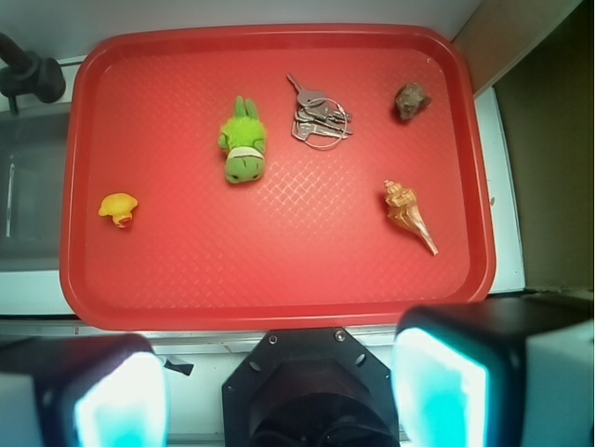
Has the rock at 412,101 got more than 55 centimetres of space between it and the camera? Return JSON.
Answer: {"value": false}
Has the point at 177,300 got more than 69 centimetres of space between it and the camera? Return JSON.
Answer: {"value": false}
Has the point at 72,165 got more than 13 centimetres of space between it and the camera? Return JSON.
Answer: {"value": true}
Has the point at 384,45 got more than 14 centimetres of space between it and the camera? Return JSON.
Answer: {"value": true}
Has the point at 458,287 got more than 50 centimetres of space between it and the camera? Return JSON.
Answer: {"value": false}
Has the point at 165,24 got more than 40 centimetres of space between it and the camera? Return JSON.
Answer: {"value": false}
